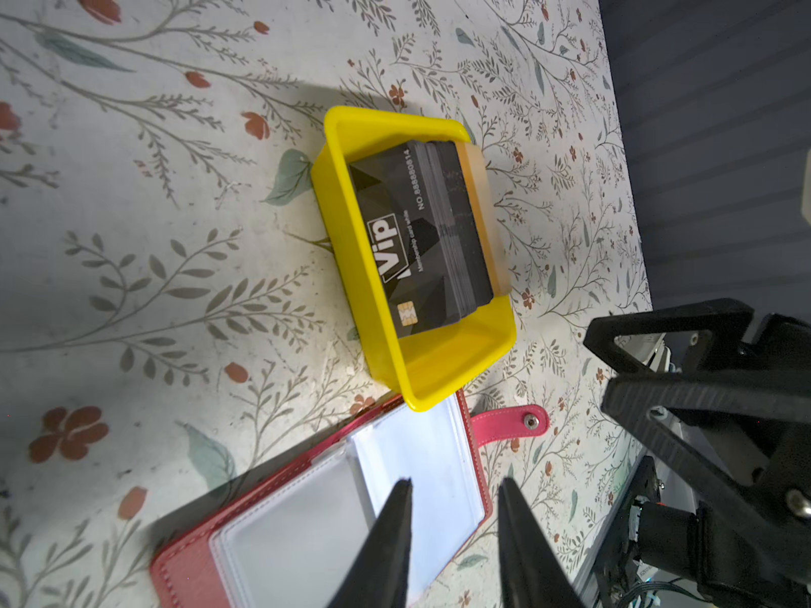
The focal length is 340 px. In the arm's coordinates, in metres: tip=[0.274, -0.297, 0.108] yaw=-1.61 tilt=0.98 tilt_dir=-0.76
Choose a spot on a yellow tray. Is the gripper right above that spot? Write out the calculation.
Yellow tray: pixel (475, 336)
Going straight down, the gripper lands at: (312, 454)
Gap right in the picture ≈ 0.097 m
Gap up in the picture ≈ 0.057 m
Picture right, in the arm's axes = (cos(yaw), sin(yaw)) = (cos(-1.61), sin(-1.61)) = (-0.039, -0.999)
Picture up, in the arm's axes = (-sin(yaw), cos(yaw)) = (0.999, -0.039)
Move = gap right × picture right + gap up × picture up = 0.097 × (-0.039, -0.999) + 0.057 × (0.999, -0.039) = (0.053, -0.099) m
Goal = tip + move = (0.274, -0.297) + (0.053, -0.099) = (0.327, -0.396) m
Length of the move = √(0.053² + (-0.099)²) = 0.112 m
Lined up (within 0.02 m)? 0.112 ≥ 0.02, so no
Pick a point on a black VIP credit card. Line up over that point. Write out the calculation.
Black VIP credit card: pixel (411, 191)
Going straight down, the gripper lands at: (312, 454)
Gap right in the picture ≈ 0.022 m
Gap up in the picture ≈ 0.116 m
Picture right, in the arm's axes = (cos(yaw), sin(yaw)) = (cos(-1.61), sin(-1.61)) = (-0.039, -0.999)
Picture up, in the arm's axes = (-sin(yaw), cos(yaw)) = (0.999, -0.039)
Move = gap right × picture right + gap up × picture up = 0.022 × (-0.039, -0.999) + 0.116 × (0.999, -0.039) = (0.115, -0.027) m
Goal = tip + move = (0.274, -0.297) + (0.115, -0.027) = (0.389, -0.324) m
Length of the move = √(0.115² + (-0.027)²) = 0.118 m
Lined up to begin with (within 0.02 m)? 0.118 ≥ 0.02, so no
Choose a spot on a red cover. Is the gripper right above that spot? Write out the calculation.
Red cover: pixel (188, 583)
Going straight down, the gripper lands at: (312, 454)
Gap right in the picture ≈ -0.042 m
Gap up in the picture ≈ -0.034 m
Picture right, in the arm's axes = (cos(yaw), sin(yaw)) = (cos(-1.61), sin(-1.61)) = (-0.039, -0.999)
Picture up, in the arm's axes = (-sin(yaw), cos(yaw)) = (0.999, -0.039)
Move = gap right × picture right + gap up × picture up = -0.042 × (-0.039, -0.999) + (-0.034) × (0.999, -0.039) = (-0.032, 0.043) m
Goal = tip + move = (0.274, -0.297) + (-0.032, 0.043) = (0.242, -0.254) m
Length of the move = √((-0.032)² + 0.043²) = 0.054 m
Lined up (within 0.02 m)? 0.054 ≥ 0.02, so no
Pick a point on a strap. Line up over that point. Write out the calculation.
Strap: pixel (506, 423)
Going straight down, the gripper lands at: (312, 454)
Gap right in the picture ≈ 0.129 m
Gap up in the picture ≈ 0.003 m
Picture right, in the arm's axes = (cos(yaw), sin(yaw)) = (cos(-1.61), sin(-1.61)) = (-0.039, -0.999)
Picture up, in the arm's axes = (-sin(yaw), cos(yaw)) = (0.999, -0.039)
Move = gap right × picture right + gap up × picture up = 0.129 × (-0.039, -0.999) + 0.003 × (0.999, -0.039) = (-0.002, -0.129) m
Goal = tip + move = (0.274, -0.297) + (-0.002, -0.129) = (0.272, -0.426) m
Length of the move = √((-0.002)² + (-0.129)²) = 0.129 m
Lined up to begin with (within 0.02 m)? 0.129 ≥ 0.02, so no
